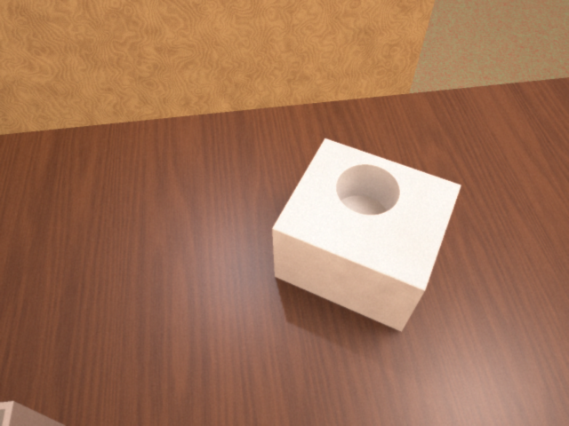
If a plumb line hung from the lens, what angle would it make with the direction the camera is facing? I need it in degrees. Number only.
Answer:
34
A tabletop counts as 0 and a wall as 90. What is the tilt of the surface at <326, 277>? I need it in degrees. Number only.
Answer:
90
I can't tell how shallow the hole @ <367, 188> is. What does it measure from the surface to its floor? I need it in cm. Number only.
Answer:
3.3
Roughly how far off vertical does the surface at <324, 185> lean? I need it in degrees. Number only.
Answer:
90
